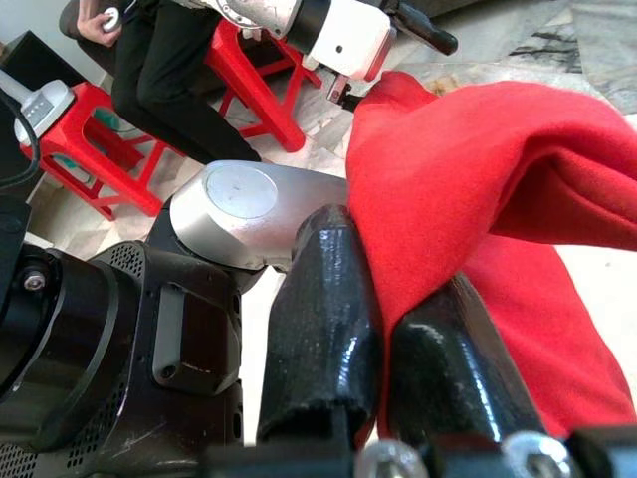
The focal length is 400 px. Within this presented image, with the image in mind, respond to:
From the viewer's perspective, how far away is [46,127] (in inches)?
49.57

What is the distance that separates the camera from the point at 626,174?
63 millimetres

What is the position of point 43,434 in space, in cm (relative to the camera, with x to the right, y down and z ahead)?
(-12.1, 8.8, 17.6)

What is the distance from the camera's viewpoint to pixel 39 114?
1259 millimetres

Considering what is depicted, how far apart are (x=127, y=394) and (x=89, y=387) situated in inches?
0.66

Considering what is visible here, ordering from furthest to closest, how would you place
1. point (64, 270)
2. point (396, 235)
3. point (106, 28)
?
point (106, 28)
point (64, 270)
point (396, 235)

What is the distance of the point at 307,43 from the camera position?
1.023 feet

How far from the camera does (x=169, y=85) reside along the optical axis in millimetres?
991

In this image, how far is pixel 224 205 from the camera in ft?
0.972

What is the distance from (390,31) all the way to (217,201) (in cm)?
17.9

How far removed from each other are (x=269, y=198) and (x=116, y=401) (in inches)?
7.02

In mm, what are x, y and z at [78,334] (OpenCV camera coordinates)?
(-104, 43, 172)

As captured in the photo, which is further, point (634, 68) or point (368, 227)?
point (634, 68)

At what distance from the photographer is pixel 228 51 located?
1064mm

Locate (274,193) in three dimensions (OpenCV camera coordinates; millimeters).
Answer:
(-35, -32, 318)

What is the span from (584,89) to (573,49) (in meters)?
0.128

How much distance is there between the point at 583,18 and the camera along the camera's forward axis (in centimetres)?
98.1

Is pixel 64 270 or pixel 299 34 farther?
pixel 299 34

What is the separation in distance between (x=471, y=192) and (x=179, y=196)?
0.927ft

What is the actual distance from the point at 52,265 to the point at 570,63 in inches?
44.34

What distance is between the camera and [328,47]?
30.6 cm

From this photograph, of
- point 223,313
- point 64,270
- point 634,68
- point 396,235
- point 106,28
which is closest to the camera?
point 396,235

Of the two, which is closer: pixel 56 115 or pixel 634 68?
pixel 634 68
